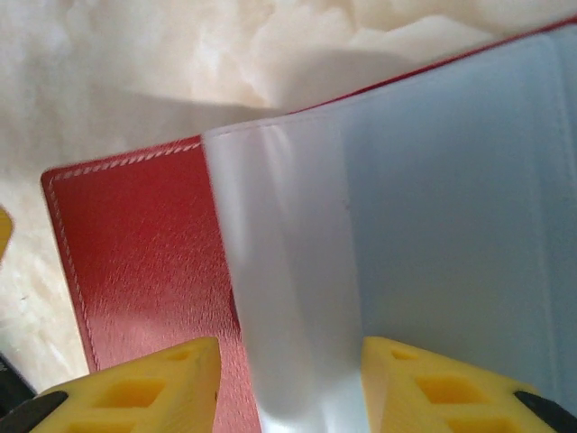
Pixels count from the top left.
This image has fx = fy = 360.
Relative to the camera, is the surface at [533, 299] nearer than the surface at [102, 27]?
yes
Next: the surface at [471, 311] or the surface at [161, 337], which is closer to the camera? Answer in a sentence.
Weighing the surface at [471, 311] against the surface at [161, 337] for camera distance, the nearer is the surface at [471, 311].
Could you work out the distance between the surface at [471, 311] and the surface at [102, 27]? Answer in a sentence.
The surface at [471, 311] and the surface at [102, 27] are 16.5 cm apart.
Now find how far the surface at [161, 337] is from the surface at [455, 268]. Answer in a sentence.
Measured point to point, the surface at [455, 268] and the surface at [161, 337] are 11.0 cm apart.
how far away is the surface at [455, 268] from the camera in this shot
Answer in a sentence.
Along the camera's viewing axis, the surface at [455, 268] is 8.5 cm out.
Is the surface at [242, 198] more distant from the camera than 3.8 cm?
yes
How far from the surface at [242, 198] is the surface at [285, 287]? Reply in plain English.
Straight-line distance, the surface at [285, 287] to the surface at [242, 198]: 2.6 cm.
